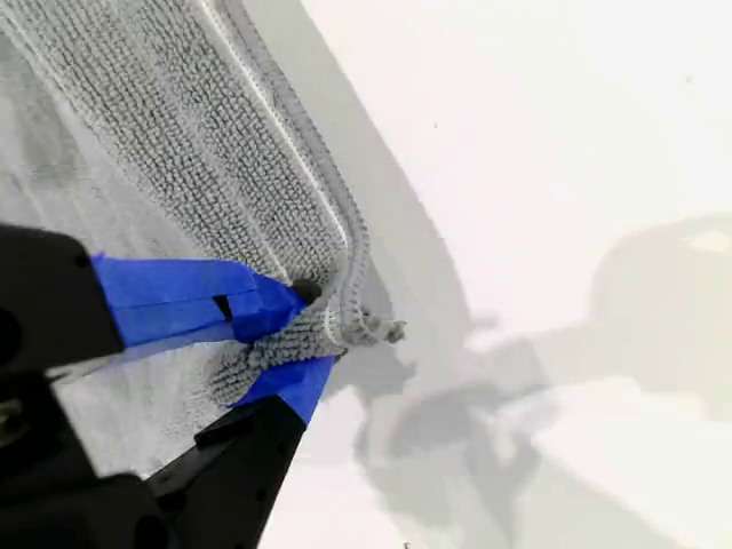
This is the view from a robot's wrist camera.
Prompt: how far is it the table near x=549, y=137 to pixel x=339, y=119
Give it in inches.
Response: 2.5 in.

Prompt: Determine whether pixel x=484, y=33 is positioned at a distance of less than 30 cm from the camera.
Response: Yes.

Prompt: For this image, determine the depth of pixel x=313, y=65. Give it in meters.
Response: 0.161 m.

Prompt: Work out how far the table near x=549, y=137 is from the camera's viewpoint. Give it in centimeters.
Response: 15.3 cm.

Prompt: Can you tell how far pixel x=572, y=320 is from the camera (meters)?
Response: 0.162 m.

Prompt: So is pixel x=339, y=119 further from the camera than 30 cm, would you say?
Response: No.

